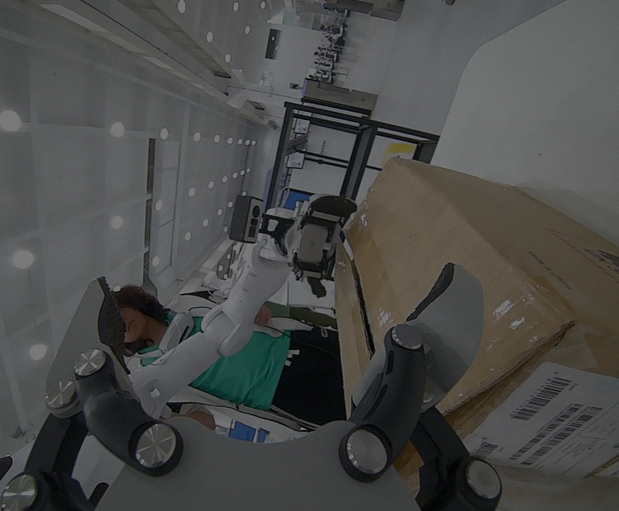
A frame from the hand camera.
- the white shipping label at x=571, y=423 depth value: 0.15 meters
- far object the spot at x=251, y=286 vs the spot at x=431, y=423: the spot at x=251, y=286
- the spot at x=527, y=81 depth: 0.38 meters
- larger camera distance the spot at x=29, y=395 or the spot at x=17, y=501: the spot at x=29, y=395
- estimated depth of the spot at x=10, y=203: 2.67 meters
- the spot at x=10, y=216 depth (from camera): 2.70 meters
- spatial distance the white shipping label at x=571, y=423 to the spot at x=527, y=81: 0.41 meters
